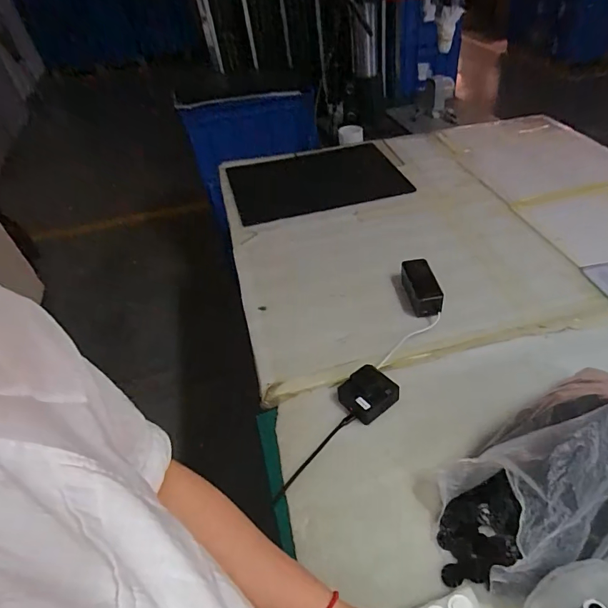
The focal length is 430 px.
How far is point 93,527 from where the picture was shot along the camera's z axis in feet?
0.72

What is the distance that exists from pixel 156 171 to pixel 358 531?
3.354 feet

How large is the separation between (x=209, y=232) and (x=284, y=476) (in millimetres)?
681

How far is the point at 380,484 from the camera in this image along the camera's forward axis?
1.885 feet

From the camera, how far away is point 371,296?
88.3 centimetres

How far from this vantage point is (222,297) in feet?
3.07

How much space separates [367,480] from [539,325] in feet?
1.46

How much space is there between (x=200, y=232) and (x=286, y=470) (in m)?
0.68

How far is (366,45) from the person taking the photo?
152.5 cm

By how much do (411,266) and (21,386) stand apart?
29.02 inches

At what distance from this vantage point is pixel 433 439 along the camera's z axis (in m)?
0.60

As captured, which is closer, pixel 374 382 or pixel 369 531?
pixel 369 531

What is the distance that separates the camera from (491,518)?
502mm

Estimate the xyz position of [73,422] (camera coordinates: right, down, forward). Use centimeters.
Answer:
(-13.0, 7.0, 26.2)

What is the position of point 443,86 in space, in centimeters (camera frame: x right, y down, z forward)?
(50.3, -75.4, 154.9)

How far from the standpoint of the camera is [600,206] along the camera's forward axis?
1094 mm

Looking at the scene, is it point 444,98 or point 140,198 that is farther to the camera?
point 444,98

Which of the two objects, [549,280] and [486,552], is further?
[549,280]

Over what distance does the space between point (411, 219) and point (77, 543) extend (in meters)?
1.01

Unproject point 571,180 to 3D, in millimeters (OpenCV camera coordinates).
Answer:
(822, -373, 1255)

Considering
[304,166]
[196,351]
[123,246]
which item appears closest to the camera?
[196,351]

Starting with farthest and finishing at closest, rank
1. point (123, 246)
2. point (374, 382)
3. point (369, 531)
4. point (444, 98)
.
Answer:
point (444, 98) > point (123, 246) > point (374, 382) > point (369, 531)

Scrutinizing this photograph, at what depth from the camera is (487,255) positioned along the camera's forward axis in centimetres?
98.8
